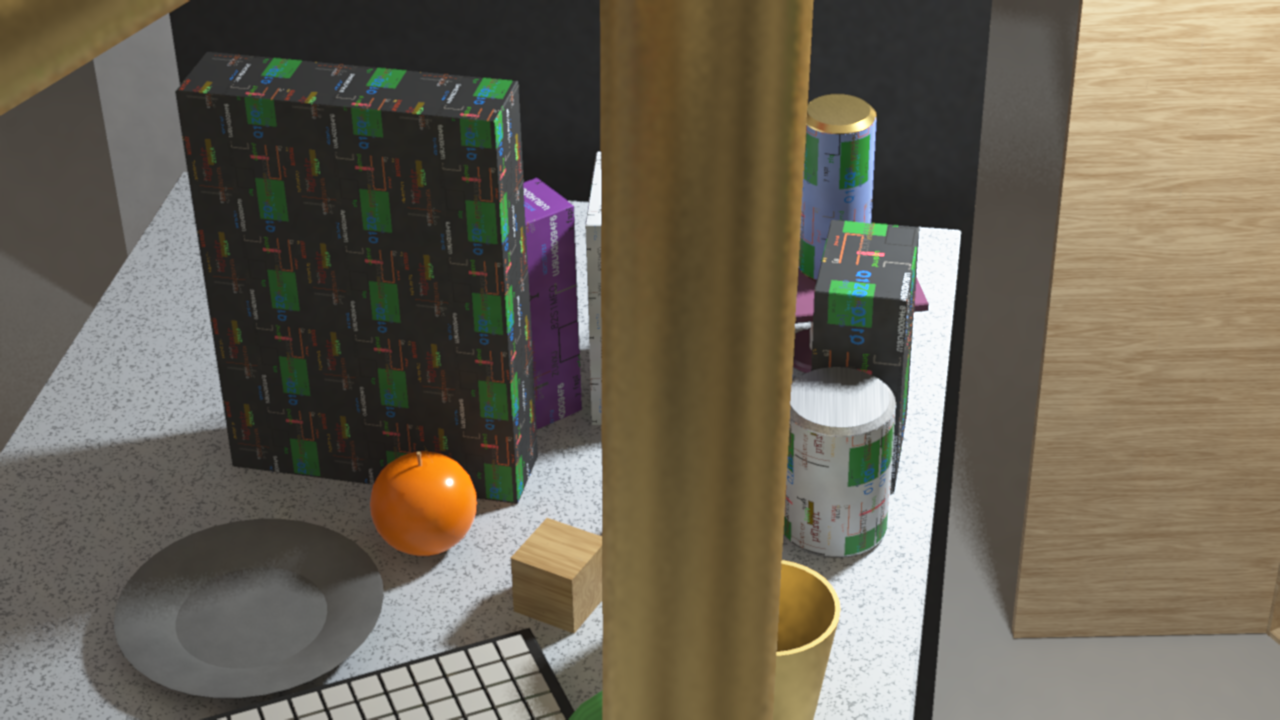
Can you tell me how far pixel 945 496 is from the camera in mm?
2061

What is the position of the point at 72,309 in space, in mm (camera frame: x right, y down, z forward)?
(-780, -69, 3090)

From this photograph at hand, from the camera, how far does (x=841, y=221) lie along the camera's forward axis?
154.9 centimetres

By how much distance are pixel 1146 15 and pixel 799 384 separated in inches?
30.22

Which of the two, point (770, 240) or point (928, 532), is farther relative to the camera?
point (928, 532)

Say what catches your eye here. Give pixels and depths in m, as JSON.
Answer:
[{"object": "plate", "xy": [248, 608], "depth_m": 1.469}, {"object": "box", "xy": [364, 266], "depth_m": 1.469}]

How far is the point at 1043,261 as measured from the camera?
3.15 m

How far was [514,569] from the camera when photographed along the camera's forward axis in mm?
1446

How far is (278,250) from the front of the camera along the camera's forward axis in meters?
1.48

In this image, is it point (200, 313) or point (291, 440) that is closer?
point (291, 440)

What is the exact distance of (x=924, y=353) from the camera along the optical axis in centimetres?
169.9

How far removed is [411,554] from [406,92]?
12.31 inches

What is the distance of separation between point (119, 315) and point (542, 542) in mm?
483

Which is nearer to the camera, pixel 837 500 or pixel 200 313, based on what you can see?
pixel 837 500

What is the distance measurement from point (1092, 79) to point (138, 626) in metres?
1.09

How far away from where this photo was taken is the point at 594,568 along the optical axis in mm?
1450

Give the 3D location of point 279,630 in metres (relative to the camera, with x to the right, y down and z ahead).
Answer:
(-0.233, 0.175, 1.452)

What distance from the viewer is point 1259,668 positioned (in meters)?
2.48
